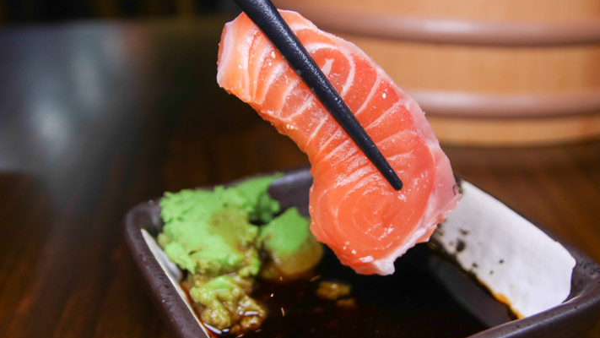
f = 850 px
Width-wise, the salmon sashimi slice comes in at 3 cm.
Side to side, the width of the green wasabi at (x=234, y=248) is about 3 cm.
